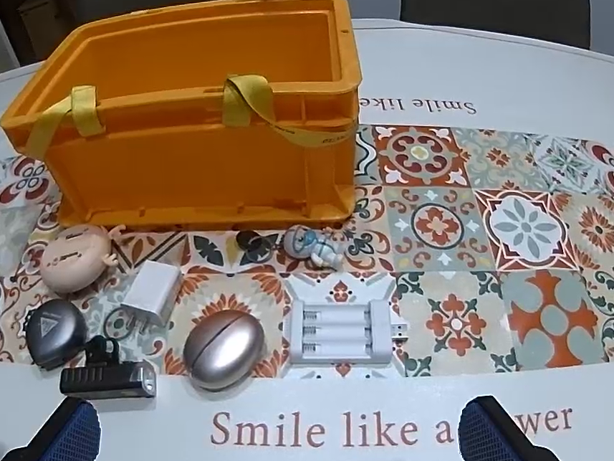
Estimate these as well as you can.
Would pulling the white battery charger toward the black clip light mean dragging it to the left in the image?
yes

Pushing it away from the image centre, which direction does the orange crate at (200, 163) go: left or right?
left

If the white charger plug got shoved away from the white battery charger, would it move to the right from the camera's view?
no

